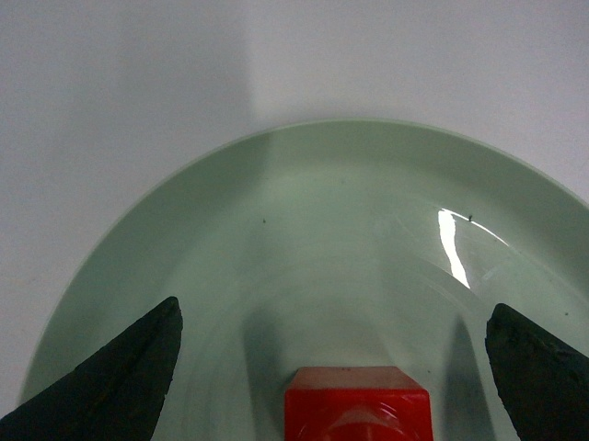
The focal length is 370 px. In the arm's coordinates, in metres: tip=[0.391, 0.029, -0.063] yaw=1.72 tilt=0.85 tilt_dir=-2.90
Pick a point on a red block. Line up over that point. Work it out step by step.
Red block: at (358, 404)
Where the gripper would land: (333, 317)
Error right in the image ≈ 0.006 m
Error up in the image ≈ -0.022 m
Image right, in the arm's axes = (cos(yaw), sin(yaw)) = (cos(1.72), sin(1.72)) = (-0.149, 0.989)
Image up, in the arm's axes = (-sin(yaw), cos(yaw)) = (-0.989, -0.149)
Move = error right * image right + error up * image up = 0.006 * (-0.149, 0.989) + (-0.022) * (-0.989, -0.149) = (0.021, 0.009) m
New position = tip + move = (0.391, 0.029) + (0.021, 0.009) = (0.412, 0.038) m
Length of the move = sqrt(0.021^2 + 0.009^2) = 0.023 m
Lined up before the move (within 0.02 m)? 0.023 >= 0.02, so no
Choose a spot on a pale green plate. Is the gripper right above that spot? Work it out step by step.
Pale green plate: at (368, 203)
Where the gripper would land: (333, 317)
Error right in the image ≈ 0.013 m
Error up in the image ≈ 0.039 m
Image right, in the arm's axes = (cos(yaw), sin(yaw)) = (cos(1.72), sin(1.72)) = (-0.149, 0.989)
Image up, in the arm's axes = (-sin(yaw), cos(yaw)) = (-0.989, -0.149)
Move = error right * image right + error up * image up = 0.013 * (-0.149, 0.989) + 0.039 * (-0.989, -0.149) = (-0.041, 0.007) m
New position = tip + move = (0.391, 0.029) + (-0.041, 0.007) = (0.350, 0.036) m
Length of the move = sqrt((-0.041)^2 + 0.007^2) = 0.042 m
Lined up (within 0.02 m)? 0.042 >= 0.02, so no
